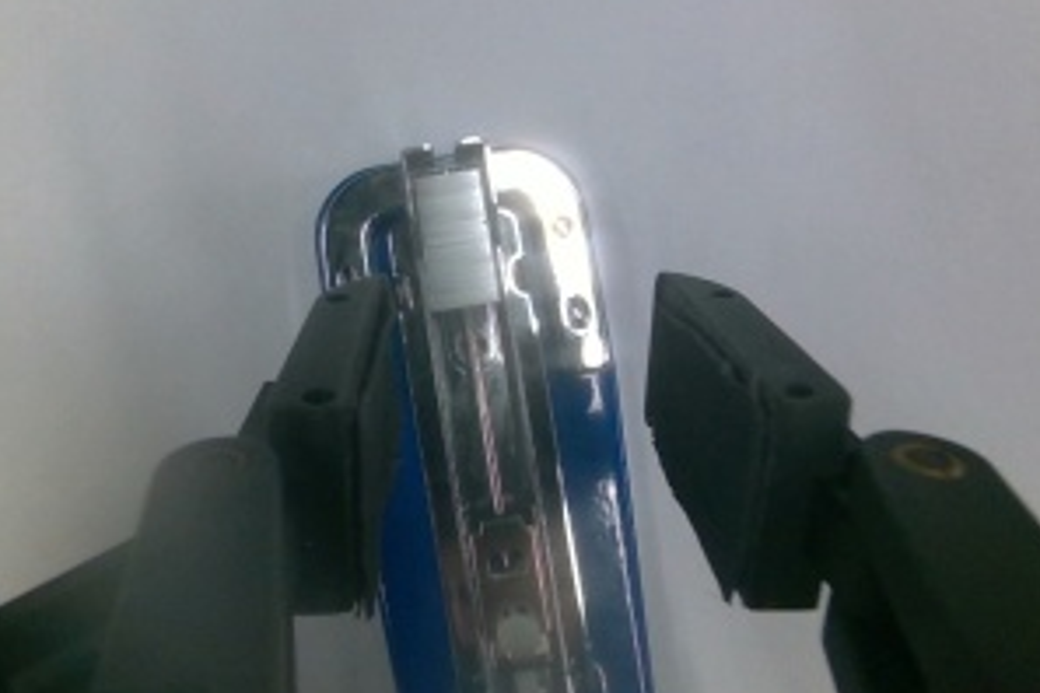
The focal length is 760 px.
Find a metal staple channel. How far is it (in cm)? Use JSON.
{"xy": [456, 246], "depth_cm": 13.4}
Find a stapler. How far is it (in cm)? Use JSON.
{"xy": [502, 446], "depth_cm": 13.3}
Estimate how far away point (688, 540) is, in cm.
15.9
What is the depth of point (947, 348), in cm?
16.3
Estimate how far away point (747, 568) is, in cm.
7.5
